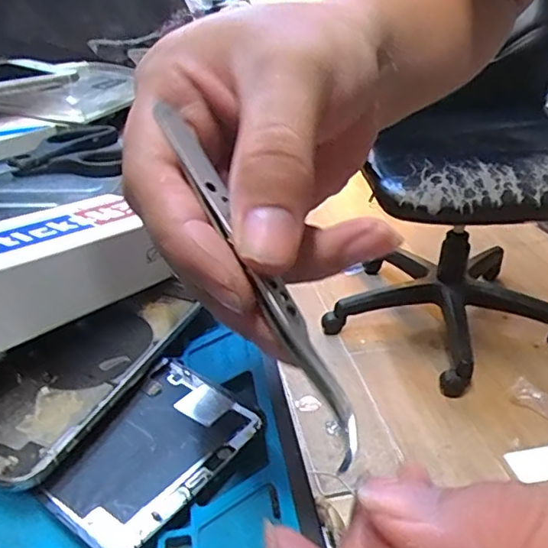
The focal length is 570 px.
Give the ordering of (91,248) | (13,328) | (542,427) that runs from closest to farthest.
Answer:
(13,328) → (91,248) → (542,427)

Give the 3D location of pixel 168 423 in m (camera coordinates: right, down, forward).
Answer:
(-0.039, 0.055, 0.206)

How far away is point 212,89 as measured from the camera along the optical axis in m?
0.182

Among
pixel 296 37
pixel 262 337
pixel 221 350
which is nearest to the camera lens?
pixel 262 337

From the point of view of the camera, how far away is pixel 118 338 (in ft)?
0.796

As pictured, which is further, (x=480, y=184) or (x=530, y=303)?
(x=530, y=303)

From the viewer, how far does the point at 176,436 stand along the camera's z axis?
0.200 meters

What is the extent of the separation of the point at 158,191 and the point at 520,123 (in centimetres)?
138.8

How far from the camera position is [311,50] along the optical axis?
0.175 m

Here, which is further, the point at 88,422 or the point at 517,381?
the point at 517,381

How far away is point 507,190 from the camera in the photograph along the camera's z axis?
108.8 centimetres

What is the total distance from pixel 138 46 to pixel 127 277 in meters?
0.351

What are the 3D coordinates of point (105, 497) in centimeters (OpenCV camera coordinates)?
(-5.3, 7.1, 17.6)

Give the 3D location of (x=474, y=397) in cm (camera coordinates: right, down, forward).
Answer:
(45.8, 28.3, 129.5)

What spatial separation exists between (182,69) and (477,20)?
0.779ft

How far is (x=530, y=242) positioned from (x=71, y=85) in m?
1.671

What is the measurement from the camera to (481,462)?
3.865 feet

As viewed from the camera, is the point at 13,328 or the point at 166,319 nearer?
the point at 13,328

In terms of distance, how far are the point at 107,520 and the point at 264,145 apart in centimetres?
12.0

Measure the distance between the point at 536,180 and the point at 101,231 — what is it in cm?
105.7

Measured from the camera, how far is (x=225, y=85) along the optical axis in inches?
7.14

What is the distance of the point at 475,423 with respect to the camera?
124.2 cm

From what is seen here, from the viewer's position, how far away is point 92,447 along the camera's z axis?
0.638 feet
